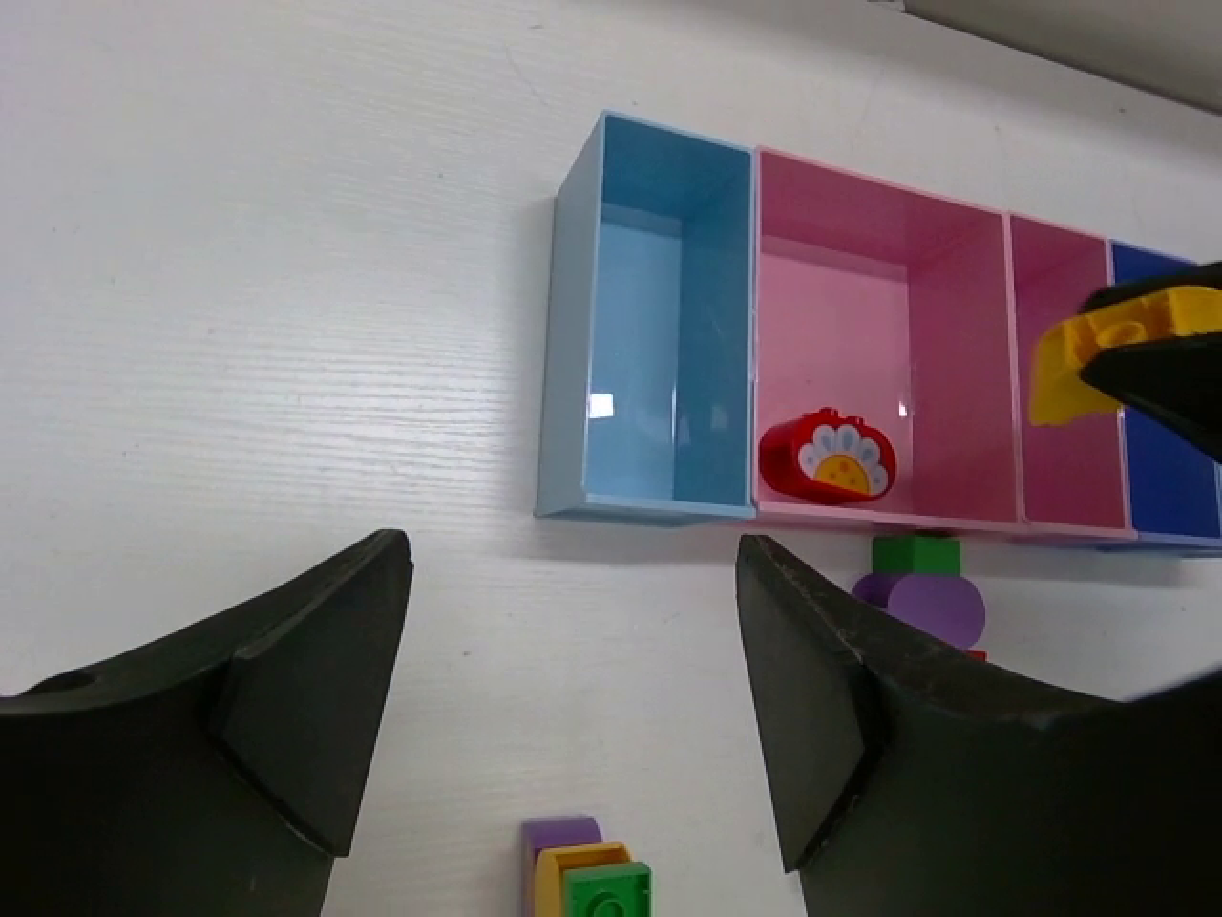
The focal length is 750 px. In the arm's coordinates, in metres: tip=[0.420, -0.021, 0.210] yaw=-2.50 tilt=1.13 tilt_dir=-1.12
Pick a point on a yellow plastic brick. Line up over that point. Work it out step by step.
Yellow plastic brick: at (1180, 310)
Going straight down, the gripper lands at: (425, 590)
Gap right in the image ≈ 0.204 m
Gap up in the image ≈ 0.082 m
Image right, in the arm's axes = (cos(yaw), sin(yaw)) = (cos(-2.50), sin(-2.50)) = (-0.801, -0.598)
Image up, in the arm's axes = (-sin(yaw), cos(yaw)) = (0.598, -0.801)
Move = gap right · image right + gap up · image up = 0.204 · (-0.801, -0.598) + 0.082 · (0.598, -0.801) = (-0.114, -0.188) m
New position = tip + move = (0.420, -0.021) + (-0.114, -0.188) = (0.306, -0.209) m
Length of the move = √((-0.114)² + (-0.188)²) = 0.220 m
Lined up to begin with (within 0.02 m)? 0.220 ≥ 0.02, so no
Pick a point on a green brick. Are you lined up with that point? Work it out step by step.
Green brick: at (600, 889)
Going straight down, the gripper lands at: (425, 590)
Gap right in the image ≈ 0.059 m
Gap up in the image ≈ -0.110 m
Image right, in the arm's axes = (cos(yaw), sin(yaw)) = (cos(-2.50), sin(-2.50)) = (-0.801, -0.598)
Image up, in the arm's axes = (-sin(yaw), cos(yaw)) = (0.598, -0.801)
Move = gap right · image right + gap up · image up = 0.059 · (-0.801, -0.598) + (-0.110) · (0.598, -0.801) = (-0.113, 0.053) m
New position = tip + move = (0.420, -0.021) + (-0.113, 0.053) = (0.307, 0.032) m
Length of the move = √((-0.113)² + 0.053²) = 0.125 m
Lined up (within 0.02 m)? 0.125 ≥ 0.02, so no
